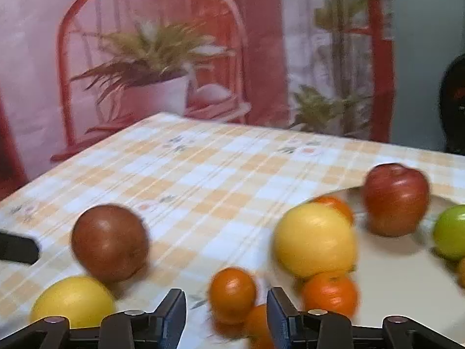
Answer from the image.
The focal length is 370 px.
Prompt: For a two-finger grasp, how wide is the big lemon at (315, 240)? Round it.
Response: About 2 inches

Prompt: I'd like to know the distance between the big lemon at (315, 240) and the beige plate at (399, 275). Round it.
Response: About 3 inches

